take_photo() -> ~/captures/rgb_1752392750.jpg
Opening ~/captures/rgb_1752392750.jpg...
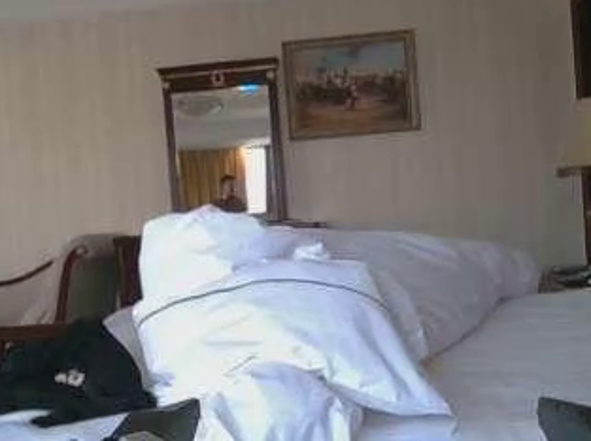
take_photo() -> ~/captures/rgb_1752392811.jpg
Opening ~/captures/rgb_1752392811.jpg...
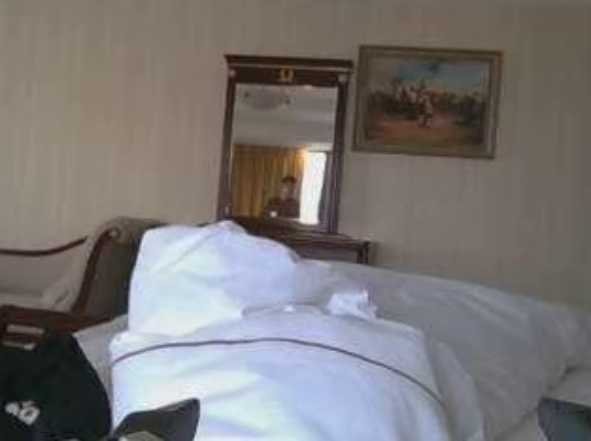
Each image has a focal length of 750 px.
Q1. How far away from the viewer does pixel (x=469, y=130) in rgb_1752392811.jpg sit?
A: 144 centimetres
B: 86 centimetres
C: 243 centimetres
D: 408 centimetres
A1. D: 408 centimetres

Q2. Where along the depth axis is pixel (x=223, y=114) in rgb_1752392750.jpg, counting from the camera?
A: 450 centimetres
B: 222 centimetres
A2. A: 450 centimetres

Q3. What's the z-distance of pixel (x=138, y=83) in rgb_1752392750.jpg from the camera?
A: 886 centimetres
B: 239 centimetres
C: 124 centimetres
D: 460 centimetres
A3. D: 460 centimetres

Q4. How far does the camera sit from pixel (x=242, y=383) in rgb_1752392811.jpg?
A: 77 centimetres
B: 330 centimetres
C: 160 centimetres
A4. A: 77 centimetres

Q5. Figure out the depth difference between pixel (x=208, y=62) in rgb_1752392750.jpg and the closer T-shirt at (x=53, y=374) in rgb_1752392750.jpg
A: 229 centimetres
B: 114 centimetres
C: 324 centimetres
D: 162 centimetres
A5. C: 324 centimetres

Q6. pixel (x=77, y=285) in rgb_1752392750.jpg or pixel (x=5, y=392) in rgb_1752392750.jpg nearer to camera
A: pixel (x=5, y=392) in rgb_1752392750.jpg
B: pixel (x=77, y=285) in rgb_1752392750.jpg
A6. A: pixel (x=5, y=392) in rgb_1752392750.jpg

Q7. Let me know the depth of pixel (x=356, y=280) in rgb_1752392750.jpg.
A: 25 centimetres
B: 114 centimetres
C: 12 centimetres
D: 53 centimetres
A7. B: 114 centimetres

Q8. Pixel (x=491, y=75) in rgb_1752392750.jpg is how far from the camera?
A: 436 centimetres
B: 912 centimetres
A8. A: 436 centimetres

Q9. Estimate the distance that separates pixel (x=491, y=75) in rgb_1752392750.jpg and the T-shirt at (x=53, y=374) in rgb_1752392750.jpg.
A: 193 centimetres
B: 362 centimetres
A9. B: 362 centimetres

